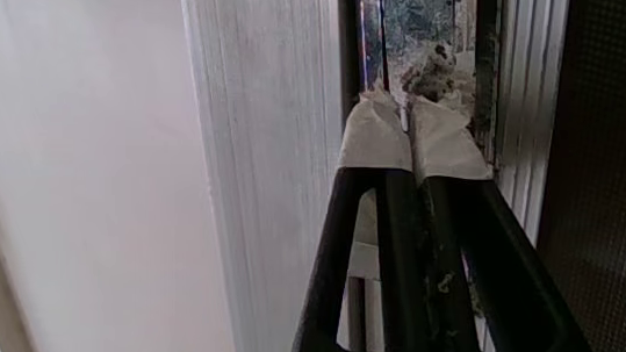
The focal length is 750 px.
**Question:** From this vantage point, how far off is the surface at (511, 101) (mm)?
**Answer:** approximately 137 mm

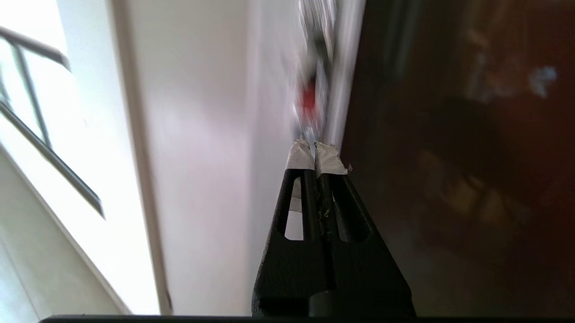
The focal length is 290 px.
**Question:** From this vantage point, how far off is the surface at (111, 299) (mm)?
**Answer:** approximately 1610 mm

